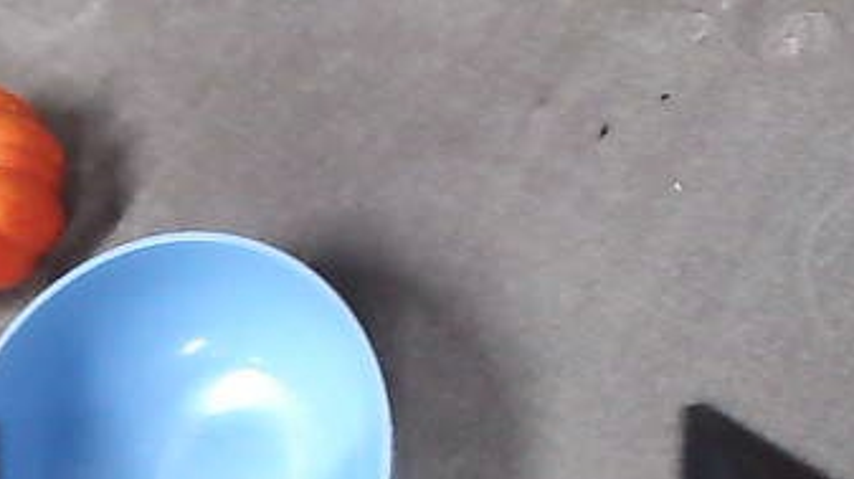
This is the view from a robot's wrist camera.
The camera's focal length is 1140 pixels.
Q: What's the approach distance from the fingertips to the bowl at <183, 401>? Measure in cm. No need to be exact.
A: I'd say 21 centimeters.
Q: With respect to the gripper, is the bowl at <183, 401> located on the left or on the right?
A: left
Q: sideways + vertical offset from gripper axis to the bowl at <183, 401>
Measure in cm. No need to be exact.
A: Go 5 centimeters to the left and 13 centimeters down.
